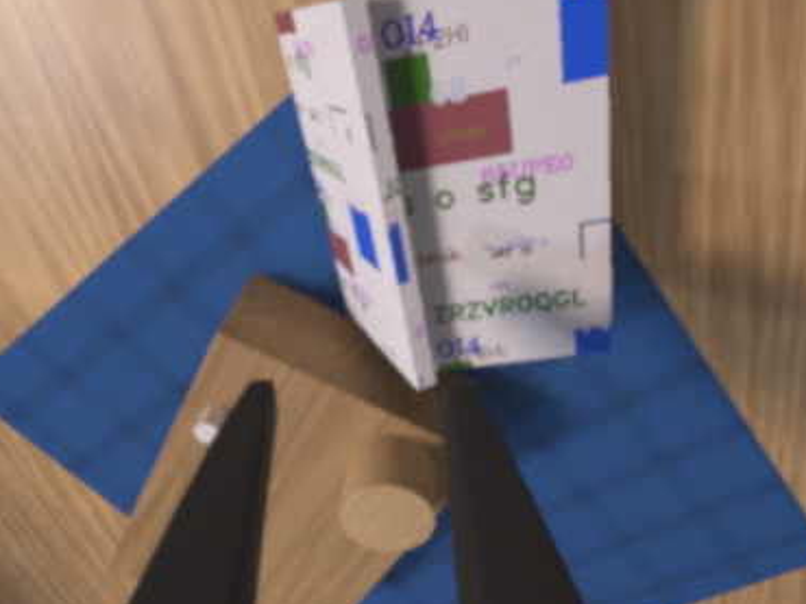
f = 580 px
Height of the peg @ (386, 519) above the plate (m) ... 0.028
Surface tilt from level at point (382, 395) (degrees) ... 89
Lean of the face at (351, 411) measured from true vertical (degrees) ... 88
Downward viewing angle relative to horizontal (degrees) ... 61
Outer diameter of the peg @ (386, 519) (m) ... 0.036
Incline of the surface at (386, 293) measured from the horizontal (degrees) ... 62
